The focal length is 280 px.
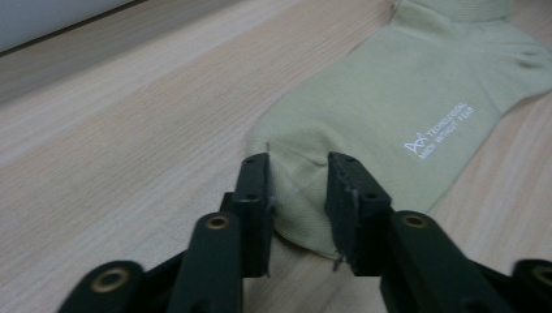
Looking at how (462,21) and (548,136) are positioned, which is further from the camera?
(462,21)

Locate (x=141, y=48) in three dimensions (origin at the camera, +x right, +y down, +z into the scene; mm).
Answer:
(-70, -56, 146)

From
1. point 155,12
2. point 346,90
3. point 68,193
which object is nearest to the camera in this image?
point 68,193

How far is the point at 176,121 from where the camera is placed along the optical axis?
0.128 metres

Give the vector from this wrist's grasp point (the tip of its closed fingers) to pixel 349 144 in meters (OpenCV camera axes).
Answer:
(0.021, -0.013, 0.003)

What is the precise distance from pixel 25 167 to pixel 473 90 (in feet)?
0.690

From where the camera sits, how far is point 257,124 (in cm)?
12.3

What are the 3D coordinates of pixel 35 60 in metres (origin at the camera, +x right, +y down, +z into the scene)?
(-0.117, -0.047, 0.136)

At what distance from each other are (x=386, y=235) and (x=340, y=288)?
4.5 centimetres

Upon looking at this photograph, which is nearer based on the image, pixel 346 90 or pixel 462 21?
pixel 346 90

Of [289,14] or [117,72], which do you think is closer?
[117,72]

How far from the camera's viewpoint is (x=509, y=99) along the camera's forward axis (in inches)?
5.76

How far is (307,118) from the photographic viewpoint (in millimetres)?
121

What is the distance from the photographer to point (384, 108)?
0.133 metres

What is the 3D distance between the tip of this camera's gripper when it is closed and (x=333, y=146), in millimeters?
18

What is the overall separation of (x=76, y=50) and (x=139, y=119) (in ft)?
0.186

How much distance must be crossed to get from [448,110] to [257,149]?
0.098m

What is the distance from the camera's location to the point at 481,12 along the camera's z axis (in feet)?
0.581

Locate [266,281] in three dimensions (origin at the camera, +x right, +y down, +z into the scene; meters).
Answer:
(-0.004, 0.044, 0.100)

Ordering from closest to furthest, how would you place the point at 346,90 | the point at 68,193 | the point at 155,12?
1. the point at 68,193
2. the point at 346,90
3. the point at 155,12

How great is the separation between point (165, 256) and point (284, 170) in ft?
0.172

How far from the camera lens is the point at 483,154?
5.20 inches

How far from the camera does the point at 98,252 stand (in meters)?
0.099

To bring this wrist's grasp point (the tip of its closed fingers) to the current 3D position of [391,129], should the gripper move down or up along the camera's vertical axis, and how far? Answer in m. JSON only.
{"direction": "up", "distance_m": 0.019}

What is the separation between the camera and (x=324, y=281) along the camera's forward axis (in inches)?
4.01

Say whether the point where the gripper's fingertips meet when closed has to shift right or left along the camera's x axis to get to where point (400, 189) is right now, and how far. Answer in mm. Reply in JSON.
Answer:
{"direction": "right", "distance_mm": 38}

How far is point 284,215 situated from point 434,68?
12.3 cm
